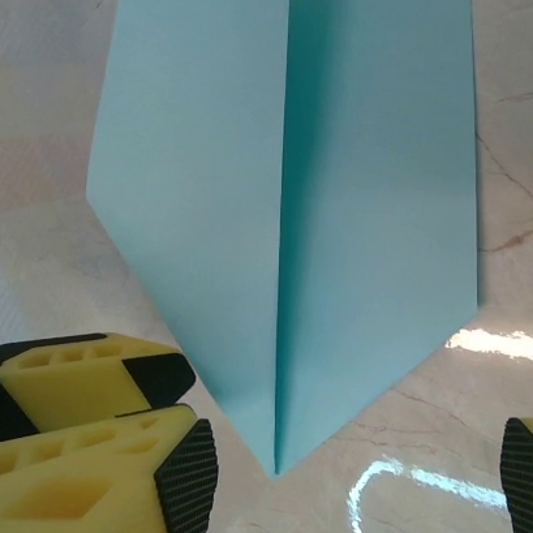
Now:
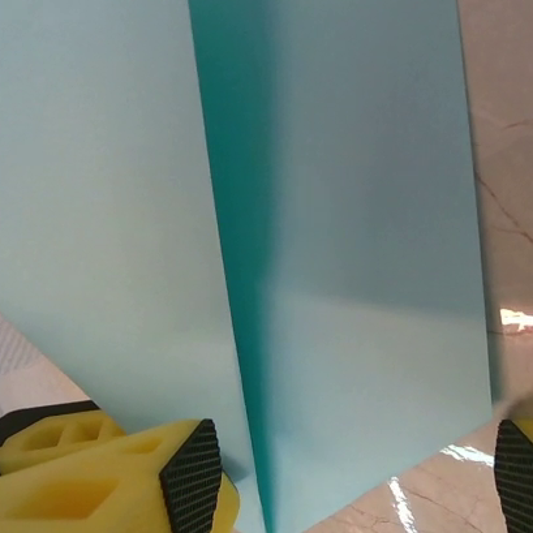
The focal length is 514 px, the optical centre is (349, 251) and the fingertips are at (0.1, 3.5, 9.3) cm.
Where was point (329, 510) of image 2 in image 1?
[331, 430]
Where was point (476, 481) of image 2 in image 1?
[461, 376]
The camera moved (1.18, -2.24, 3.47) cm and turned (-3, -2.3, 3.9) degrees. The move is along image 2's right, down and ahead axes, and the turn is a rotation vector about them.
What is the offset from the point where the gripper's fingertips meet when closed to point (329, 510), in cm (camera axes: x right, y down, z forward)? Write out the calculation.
Same point in image 1: (331, 430)
Lens distortion: small
With the camera's turn undone = (331, 430) rotated by (3, 2.3, -3.9) degrees = (363, 400)
Disparity in y = 400 - 510 = -110 px
Pixels from centre = 400 - 251 = 149 px
Depth = (focal length * move down - pixels from centre * move ahead) / disparity = (514 * (-2.24) - 149 * 3.47) / (-110) = (-1151.36 - 517.03) / (-110) = -1668.39 / (-110) = 15.2 cm
Right of the camera = (x - centre x) * depth / focal length = (329 - 349) * 15.2 / 514 = -0.6 cm
Down from the camera = (y - centre y) * depth / focal length = (510 - 251) * 15.2 / 514 = 7.7 cm
Offset = (right, down, depth) - fingertips = (-0.6, 7.7, 15.2) - (0.1, 3.5, 9.3) = (-0.7, 4.2, 5.9) cm
Between the fingers? no
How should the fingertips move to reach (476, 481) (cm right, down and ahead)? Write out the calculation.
Same point in image 1: (461, 376)
Lens distortion: small
With the camera's turn undone = (461, 376) rotated by (3, 2.3, -3.9) degrees = (489, 340)
Disparity in y = 340 - 481 = -141 px
Pixels from centre = 340 - 251 = 89 px
Depth = (focal length * move down - pixels from centre * move ahead) / disparity = (514 * (-2.24) - 89 * 3.47) / (-141) = (-1151.36 - 308.83) / (-141) = -1460.19 / (-141) = 10.4 cm
Right of the camera = (x - centre x) * depth / focal length = (476 - 349) * 10.4 / 514 = 2.6 cm
Down from the camera = (y - centre y) * depth / focal length = (481 - 251) * 10.4 / 514 = 4.7 cm
Offset = (right, down, depth) - fingertips = (2.6, 4.7, 10.4) - (0.1, 3.5, 9.3) = (2.5, 1.2, 1.1) cm
Between the fingers? maybe
